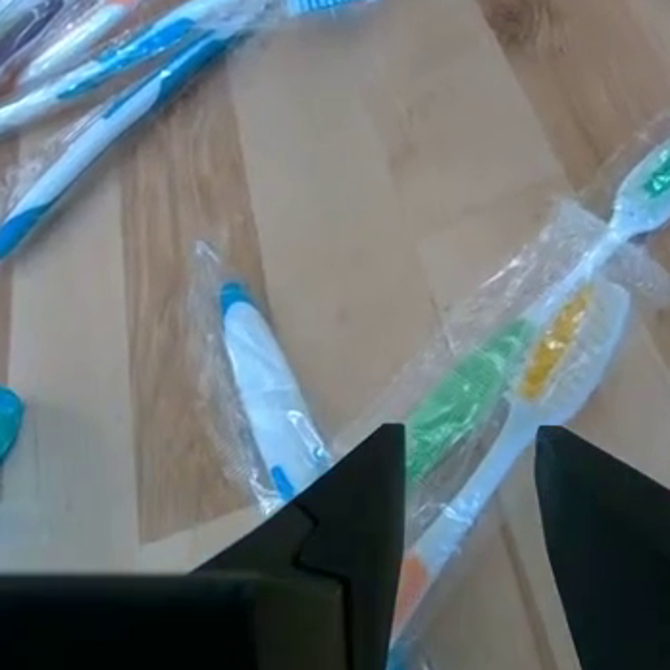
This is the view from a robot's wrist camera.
If my eyes are on the blue-and-white toothbrush located at (268, 397) and I'm where the camera is, should I glance right or left to spot the wrapped toothbrush located at (568, 332)? -> Right
Nudge the blue-and-white toothbrush located at (268, 397) a little leftward in the picture: are the wrapped toothbrush located at (568, 332) and the blue-and-white toothbrush located at (268, 397) then further apart or closer together? -> Further apart
